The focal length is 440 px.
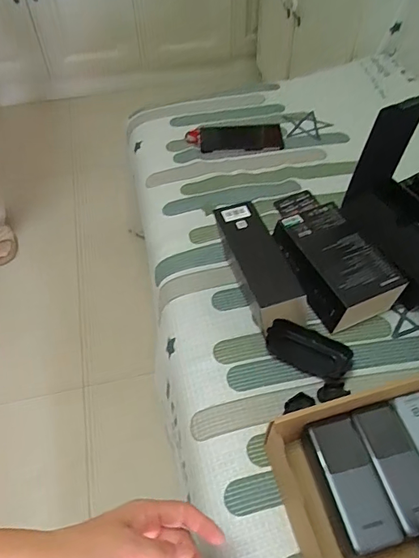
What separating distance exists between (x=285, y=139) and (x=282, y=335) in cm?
47.5

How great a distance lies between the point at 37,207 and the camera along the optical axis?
4.575ft

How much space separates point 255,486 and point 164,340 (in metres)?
0.246

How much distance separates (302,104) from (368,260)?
516 millimetres

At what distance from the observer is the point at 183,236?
0.733m

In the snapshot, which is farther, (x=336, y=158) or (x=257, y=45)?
(x=257, y=45)

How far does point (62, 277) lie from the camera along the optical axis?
66.63 inches

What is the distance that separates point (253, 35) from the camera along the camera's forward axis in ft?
5.660

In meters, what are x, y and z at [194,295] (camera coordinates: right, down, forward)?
(-0.023, 0.025, 0.674)

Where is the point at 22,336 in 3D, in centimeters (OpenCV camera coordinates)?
(-76.7, 23.6, 182.4)

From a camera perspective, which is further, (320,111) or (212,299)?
(320,111)

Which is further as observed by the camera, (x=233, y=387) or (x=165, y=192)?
(x=165, y=192)

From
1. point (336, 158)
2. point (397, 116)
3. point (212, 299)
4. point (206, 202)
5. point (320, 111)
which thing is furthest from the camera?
point (320, 111)

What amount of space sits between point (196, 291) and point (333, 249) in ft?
0.697

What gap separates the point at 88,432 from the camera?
41.53 inches

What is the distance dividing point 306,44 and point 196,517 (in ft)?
4.597

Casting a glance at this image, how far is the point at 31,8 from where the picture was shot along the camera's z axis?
146.3 centimetres

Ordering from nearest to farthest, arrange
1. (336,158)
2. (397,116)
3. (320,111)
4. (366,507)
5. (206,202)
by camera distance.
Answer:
1. (366,507)
2. (397,116)
3. (206,202)
4. (336,158)
5. (320,111)

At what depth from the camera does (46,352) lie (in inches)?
74.59

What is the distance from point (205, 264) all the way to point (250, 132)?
370mm

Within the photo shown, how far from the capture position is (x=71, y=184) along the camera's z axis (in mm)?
1389

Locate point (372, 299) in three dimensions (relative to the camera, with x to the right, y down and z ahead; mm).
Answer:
(218, 27, 592)

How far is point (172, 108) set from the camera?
99.1 cm
